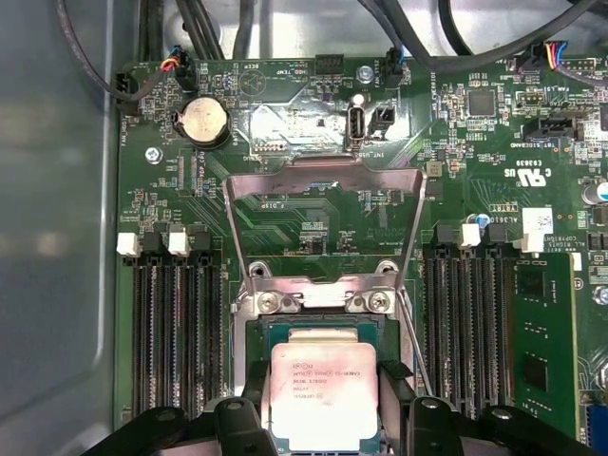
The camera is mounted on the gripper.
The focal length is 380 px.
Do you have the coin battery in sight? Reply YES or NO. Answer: YES
